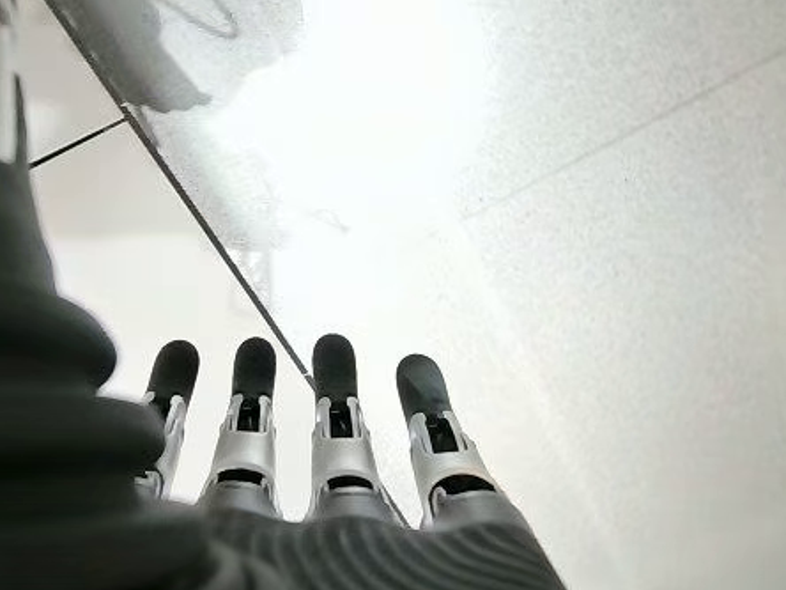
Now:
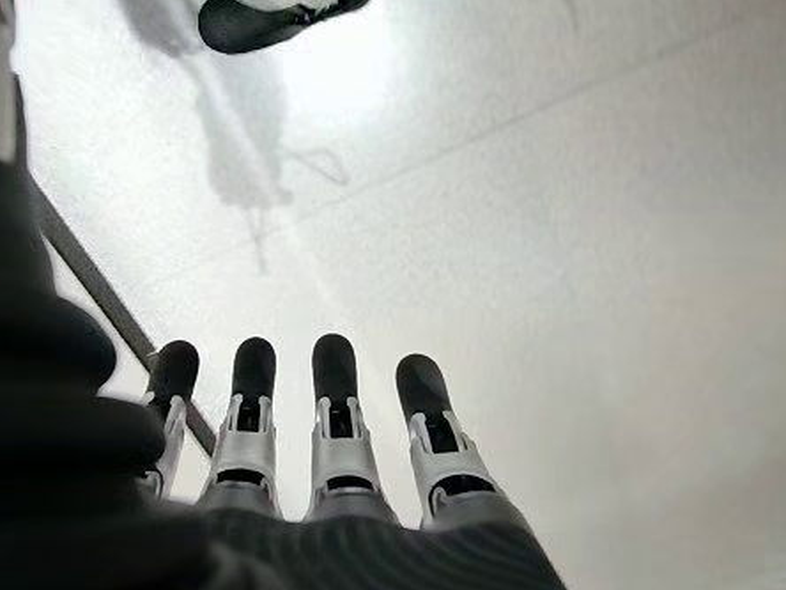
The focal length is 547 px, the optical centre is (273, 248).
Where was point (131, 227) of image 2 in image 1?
[287, 238]
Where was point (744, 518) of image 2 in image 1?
out of view
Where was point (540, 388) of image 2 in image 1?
[734, 395]
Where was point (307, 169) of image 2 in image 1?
[473, 162]
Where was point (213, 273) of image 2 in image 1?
[369, 283]
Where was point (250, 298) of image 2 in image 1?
[408, 309]
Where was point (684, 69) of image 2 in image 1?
out of view
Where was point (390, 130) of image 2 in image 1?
[564, 114]
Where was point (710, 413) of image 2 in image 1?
out of view
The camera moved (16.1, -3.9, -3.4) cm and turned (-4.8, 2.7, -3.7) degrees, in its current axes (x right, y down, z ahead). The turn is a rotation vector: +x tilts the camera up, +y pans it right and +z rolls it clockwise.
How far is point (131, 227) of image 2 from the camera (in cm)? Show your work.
In image 1: (287, 238)
Lens distortion: small
Without the rotation = (287, 238) rotated by (4.8, -2.7, 3.7) degrees = (263, 192)
Disparity in x = 263 − 131 = 132 px
Pixels from centre = 263 − 273 = -10 px
Depth = (focal length × move right − pixels from centre × move ahead) / disparity = (547 × 16.1 − (-10) × (-3.4)) / 132 = (8806.7 − 34) / 132 = 8772.7 / 132 = 66.5 cm
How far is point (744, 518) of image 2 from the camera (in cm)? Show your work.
In image 1: out of view, so can't triangulate
Depth by eye ≈ 90.9 cm
